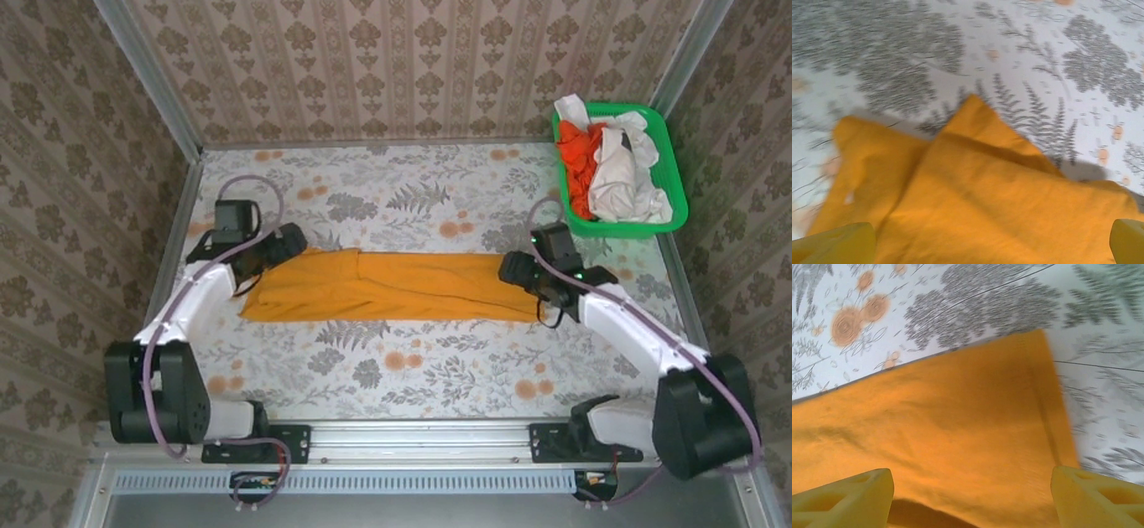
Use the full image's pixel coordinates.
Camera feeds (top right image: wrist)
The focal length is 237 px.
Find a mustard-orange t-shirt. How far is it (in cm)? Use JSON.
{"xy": [992, 200], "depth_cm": 17.6}
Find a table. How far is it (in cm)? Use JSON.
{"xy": [1064, 60], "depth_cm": 25.0}
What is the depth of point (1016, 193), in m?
0.183
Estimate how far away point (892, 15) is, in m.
0.196
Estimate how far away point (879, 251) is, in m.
0.147
